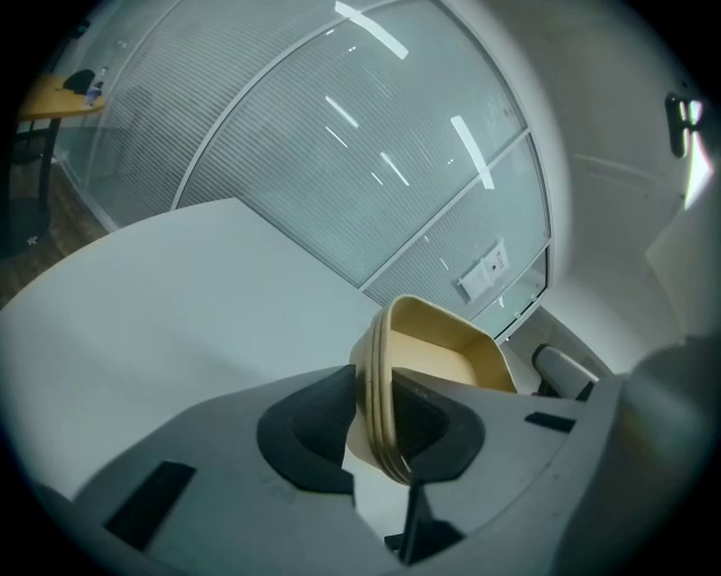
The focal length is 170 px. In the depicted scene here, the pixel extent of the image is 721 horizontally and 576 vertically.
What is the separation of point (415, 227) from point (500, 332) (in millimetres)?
2010

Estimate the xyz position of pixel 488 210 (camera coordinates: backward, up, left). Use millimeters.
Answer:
(-897, 489, -803)

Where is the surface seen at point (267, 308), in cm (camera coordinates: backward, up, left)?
(-37.2, -5.3, 22.9)

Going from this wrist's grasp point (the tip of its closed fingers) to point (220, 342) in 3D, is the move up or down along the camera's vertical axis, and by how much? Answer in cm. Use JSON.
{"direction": "down", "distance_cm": 4.1}

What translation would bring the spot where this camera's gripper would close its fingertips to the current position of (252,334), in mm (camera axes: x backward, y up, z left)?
(-185, -42, 226)

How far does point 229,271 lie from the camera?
0.35m

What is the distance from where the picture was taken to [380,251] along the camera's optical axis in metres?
0.91

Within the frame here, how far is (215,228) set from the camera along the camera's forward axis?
1.283 feet

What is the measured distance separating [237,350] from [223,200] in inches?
24.14

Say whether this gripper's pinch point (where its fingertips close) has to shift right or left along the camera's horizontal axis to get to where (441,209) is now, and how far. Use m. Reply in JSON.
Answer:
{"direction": "right", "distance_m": 0.420}

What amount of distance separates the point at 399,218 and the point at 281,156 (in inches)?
24.71

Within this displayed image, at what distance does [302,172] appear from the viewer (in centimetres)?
63.3

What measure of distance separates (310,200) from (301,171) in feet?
0.44

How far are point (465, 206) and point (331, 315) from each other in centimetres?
95.9

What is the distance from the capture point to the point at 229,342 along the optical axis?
24.3 cm

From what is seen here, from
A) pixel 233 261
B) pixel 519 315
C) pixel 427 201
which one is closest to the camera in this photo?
pixel 233 261

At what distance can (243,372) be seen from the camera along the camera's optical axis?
8.98 inches

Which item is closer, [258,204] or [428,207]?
[258,204]

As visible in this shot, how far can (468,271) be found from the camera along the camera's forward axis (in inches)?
44.11

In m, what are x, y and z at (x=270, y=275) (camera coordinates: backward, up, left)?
(-0.470, 0.035, 0.276)

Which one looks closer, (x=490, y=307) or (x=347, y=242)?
(x=347, y=242)

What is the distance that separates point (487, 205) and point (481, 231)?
0.17m

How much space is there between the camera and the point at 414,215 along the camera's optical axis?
0.84 m

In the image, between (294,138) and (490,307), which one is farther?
(490,307)

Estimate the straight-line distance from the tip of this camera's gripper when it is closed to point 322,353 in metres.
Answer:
0.34

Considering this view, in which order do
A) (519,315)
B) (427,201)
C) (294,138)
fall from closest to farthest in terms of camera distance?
1. (294,138)
2. (427,201)
3. (519,315)

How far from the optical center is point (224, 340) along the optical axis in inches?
9.41
